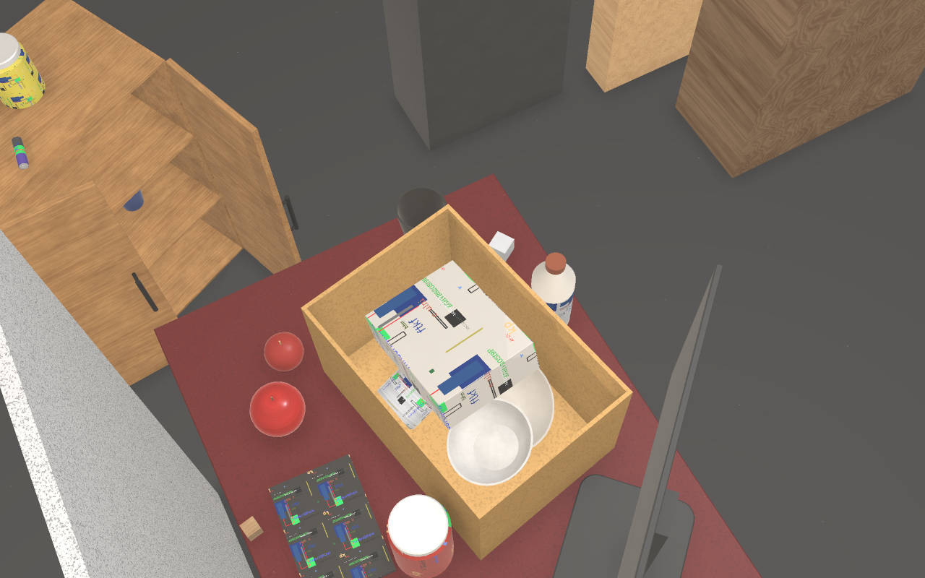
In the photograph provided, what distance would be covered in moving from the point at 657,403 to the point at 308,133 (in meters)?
1.199

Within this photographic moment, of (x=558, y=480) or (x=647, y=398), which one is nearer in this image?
(x=558, y=480)

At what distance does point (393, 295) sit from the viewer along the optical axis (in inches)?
60.31

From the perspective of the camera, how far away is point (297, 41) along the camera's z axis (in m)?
2.940

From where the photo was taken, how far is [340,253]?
1.672 m

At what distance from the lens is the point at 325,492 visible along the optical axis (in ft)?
4.829

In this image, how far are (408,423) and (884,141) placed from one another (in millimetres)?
1878

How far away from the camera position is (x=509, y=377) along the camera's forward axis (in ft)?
4.413

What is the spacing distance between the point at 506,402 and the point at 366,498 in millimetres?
260

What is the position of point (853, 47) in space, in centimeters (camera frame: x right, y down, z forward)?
(92.9, -57.5, 240.0)

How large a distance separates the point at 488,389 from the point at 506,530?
218 mm

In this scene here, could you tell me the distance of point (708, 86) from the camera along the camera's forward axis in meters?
2.583

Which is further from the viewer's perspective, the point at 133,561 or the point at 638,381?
the point at 638,381

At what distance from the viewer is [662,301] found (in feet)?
8.260

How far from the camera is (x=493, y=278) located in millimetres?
1468

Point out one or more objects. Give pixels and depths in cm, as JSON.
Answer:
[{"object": "jar", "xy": [420, 536], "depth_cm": 130.9}, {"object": "block", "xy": [251, 528], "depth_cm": 143.8}]

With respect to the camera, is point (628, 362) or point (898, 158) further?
point (898, 158)

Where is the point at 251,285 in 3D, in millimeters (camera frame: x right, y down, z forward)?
(-344, -5, 1648)
